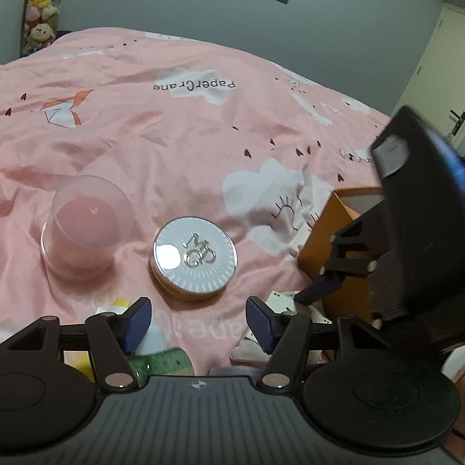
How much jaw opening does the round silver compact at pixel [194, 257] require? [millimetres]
Around 72 millimetres, I'd say.
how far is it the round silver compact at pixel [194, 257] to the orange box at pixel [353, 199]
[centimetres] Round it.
Estimated: 17 centimetres.
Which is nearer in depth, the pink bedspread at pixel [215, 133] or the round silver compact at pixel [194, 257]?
The round silver compact, it seems.
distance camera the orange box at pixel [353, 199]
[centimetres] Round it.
24 centimetres from the camera.
